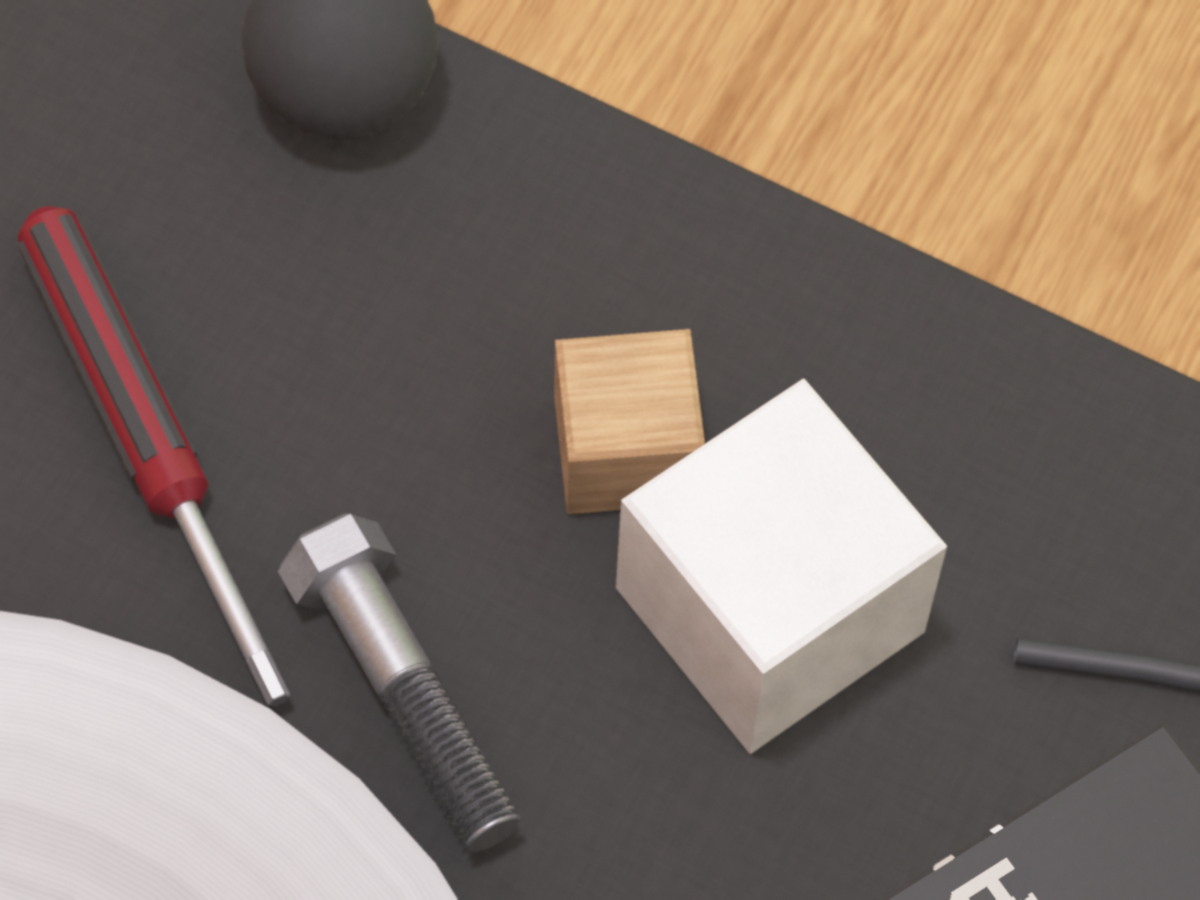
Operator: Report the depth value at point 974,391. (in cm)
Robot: Maybe 72.7 cm.
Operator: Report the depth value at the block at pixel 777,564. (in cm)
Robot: Maybe 66.3 cm.
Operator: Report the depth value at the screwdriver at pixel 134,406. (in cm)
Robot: Maybe 70.7 cm.
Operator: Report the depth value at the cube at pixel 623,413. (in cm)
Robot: Maybe 69.4 cm.
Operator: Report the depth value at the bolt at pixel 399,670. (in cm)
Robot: Maybe 68.2 cm.
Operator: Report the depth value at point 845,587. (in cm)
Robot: Maybe 66.1 cm.
